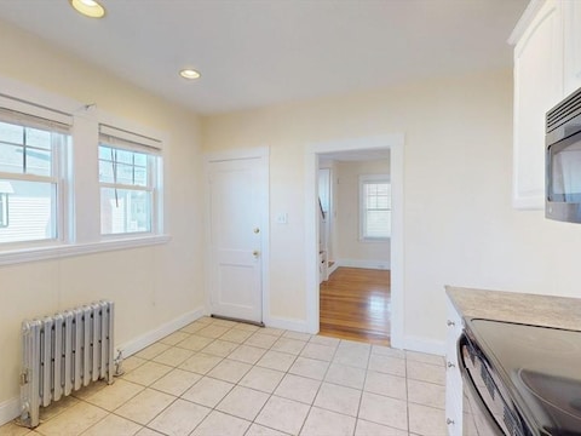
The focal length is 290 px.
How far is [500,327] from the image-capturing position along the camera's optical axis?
124 centimetres

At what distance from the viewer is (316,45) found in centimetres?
217

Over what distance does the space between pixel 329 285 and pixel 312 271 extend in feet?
7.91

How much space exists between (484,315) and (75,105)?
9.78ft

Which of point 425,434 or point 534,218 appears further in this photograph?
point 534,218

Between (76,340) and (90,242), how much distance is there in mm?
754

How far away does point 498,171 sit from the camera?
265 centimetres

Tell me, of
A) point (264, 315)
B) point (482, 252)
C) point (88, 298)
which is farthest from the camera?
point (264, 315)

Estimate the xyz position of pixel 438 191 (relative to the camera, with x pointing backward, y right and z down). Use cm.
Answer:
(-282, 136, -24)

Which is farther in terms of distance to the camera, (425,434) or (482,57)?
(482,57)

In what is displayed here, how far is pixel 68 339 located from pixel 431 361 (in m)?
2.95

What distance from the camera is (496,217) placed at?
266 centimetres

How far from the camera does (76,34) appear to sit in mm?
1907

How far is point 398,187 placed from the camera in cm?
293

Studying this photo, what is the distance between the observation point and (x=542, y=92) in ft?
4.57

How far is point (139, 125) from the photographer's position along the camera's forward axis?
2.75m

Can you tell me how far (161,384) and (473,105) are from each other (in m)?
3.53

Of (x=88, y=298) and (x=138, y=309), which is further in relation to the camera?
(x=138, y=309)

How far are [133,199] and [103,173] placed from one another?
41 cm

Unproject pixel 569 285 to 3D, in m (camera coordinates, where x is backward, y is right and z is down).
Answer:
(-2.45, 2.17, 0.53)

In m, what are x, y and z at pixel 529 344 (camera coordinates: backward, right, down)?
(-1.09, 0.83, 0.44)

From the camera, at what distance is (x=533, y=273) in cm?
254

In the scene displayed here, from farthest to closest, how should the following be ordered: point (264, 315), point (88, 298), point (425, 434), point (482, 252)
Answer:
point (264, 315) → point (482, 252) → point (88, 298) → point (425, 434)
